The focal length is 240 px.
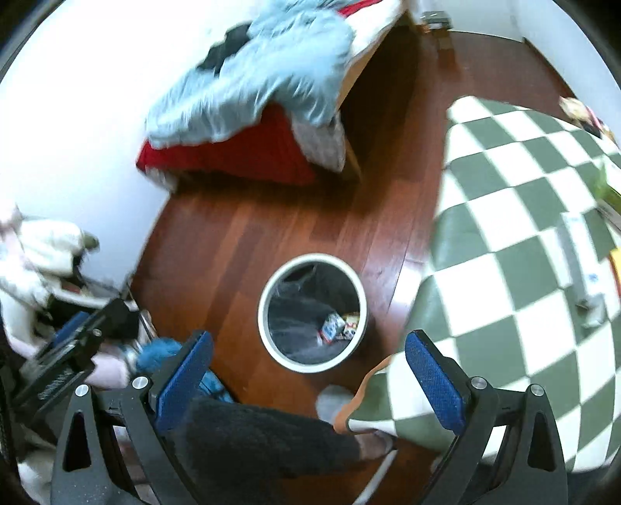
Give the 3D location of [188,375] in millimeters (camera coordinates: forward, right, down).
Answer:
(81, -49, 45)

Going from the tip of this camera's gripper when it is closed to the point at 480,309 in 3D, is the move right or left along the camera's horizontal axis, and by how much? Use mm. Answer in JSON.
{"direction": "right", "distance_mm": 181}

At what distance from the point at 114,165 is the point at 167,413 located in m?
1.829

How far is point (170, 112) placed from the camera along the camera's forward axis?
0.857m

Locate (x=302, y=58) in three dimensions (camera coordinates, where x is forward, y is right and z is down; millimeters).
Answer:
(455, -17, -537)

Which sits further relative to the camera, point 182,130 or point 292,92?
point 182,130

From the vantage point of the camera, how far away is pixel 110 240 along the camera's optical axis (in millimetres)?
1259

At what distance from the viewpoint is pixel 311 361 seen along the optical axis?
1.616 feet

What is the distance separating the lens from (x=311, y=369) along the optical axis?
1.421ft

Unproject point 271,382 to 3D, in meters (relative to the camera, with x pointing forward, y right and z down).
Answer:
(0.743, -0.127, 0.403)

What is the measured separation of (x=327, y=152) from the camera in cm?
65.3

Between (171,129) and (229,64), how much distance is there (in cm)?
46.9

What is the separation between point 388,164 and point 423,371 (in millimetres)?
915

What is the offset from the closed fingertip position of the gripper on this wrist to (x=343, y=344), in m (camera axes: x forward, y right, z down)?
(0.510, 0.094, 0.188)

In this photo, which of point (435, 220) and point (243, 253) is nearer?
point (435, 220)

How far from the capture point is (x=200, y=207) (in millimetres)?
1361

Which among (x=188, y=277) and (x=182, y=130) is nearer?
(x=182, y=130)

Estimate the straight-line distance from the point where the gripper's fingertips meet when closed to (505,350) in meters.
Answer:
0.215

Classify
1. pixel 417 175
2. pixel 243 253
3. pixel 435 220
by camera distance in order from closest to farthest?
pixel 435 220 → pixel 417 175 → pixel 243 253

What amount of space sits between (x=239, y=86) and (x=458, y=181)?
615 millimetres

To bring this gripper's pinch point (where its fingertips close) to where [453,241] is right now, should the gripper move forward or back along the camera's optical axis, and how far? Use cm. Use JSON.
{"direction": "forward", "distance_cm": 11.5}

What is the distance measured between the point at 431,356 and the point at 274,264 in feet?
2.813

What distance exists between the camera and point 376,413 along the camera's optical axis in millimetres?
220

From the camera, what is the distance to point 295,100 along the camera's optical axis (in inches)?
19.95

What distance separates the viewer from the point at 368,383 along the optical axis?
294mm

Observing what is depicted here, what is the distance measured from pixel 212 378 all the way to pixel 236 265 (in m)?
0.492

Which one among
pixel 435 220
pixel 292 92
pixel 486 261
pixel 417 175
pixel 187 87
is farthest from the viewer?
pixel 187 87
